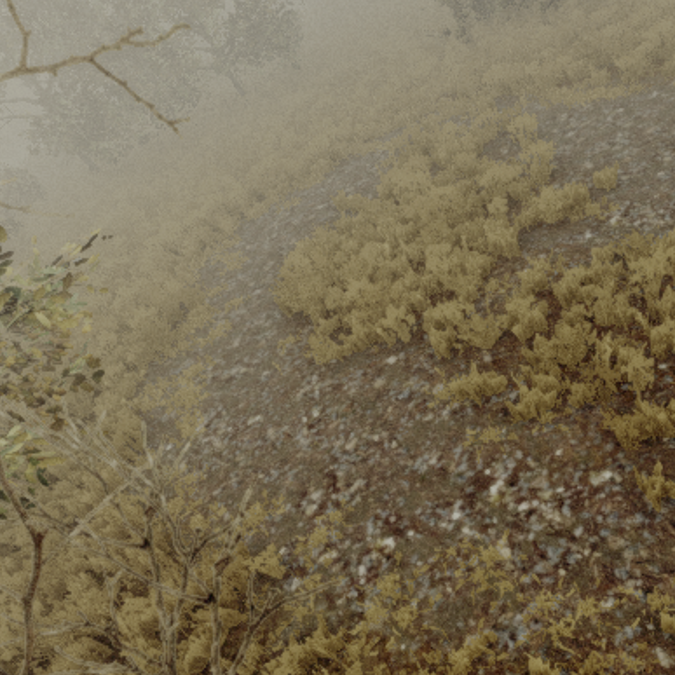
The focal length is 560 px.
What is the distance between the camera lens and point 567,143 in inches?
426

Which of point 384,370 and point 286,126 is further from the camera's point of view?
point 286,126

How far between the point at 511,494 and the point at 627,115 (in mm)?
8856

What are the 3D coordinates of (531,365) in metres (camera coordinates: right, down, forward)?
(2.37, 0.35, 6.55)

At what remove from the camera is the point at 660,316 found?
6.10 m

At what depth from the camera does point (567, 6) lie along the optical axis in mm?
16997

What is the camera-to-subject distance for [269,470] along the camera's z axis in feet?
23.9

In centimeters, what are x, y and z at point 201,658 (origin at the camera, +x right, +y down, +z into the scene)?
(-130, 313, 538)

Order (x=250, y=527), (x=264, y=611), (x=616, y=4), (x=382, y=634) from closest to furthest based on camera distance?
1. (x=264, y=611)
2. (x=382, y=634)
3. (x=250, y=527)
4. (x=616, y=4)

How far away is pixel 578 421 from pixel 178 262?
11804mm

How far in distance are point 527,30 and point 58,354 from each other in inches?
636

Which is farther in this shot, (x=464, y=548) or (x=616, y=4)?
(x=616, y=4)

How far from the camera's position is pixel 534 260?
8237mm

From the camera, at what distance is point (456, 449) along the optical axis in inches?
239

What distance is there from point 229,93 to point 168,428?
80.4ft

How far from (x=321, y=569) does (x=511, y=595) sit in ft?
6.54

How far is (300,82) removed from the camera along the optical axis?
2531 cm

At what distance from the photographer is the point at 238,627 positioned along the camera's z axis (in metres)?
5.60

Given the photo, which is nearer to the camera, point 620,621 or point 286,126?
point 620,621

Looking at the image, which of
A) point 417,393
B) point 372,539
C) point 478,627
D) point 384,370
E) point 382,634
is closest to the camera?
point 478,627

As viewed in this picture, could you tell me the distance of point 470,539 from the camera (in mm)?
5104

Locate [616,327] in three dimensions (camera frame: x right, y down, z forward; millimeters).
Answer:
(3382, -121, 6388)

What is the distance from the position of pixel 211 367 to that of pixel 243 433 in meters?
2.28
